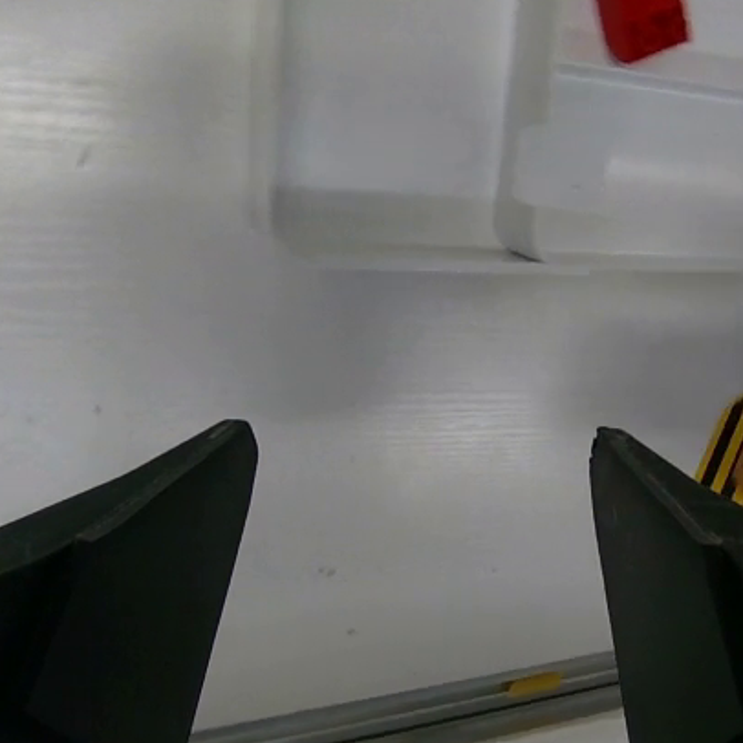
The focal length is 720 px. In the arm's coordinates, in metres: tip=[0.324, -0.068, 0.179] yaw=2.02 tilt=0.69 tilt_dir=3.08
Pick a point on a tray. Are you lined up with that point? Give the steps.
Tray: pixel (388, 222)
Where the gripper would land, going straight down: (278, 287)
Gap right in the picture ~ 0.047 m
Gap up in the picture ~ 0.026 m
Picture right, in the arm's axes = (cos(yaw), sin(yaw)) = (cos(2.02), sin(2.02)) = (-0.434, 0.901)
Picture up, in the arm's axes = (-sin(yaw), cos(yaw)) = (-0.901, -0.434)
Move = gap right * picture right + gap up * picture up = 0.047 * (-0.434, 0.901) + 0.026 * (-0.901, -0.434) = (-0.044, 0.031) m
Target = tip + move = (0.324, -0.068) + (-0.044, 0.031) = (0.280, -0.037) m
Length of the move = sqrt((-0.044)**2 + 0.031**2) = 0.054 m
Lined up (within 0.02 m)? 0.054 >= 0.02, so no
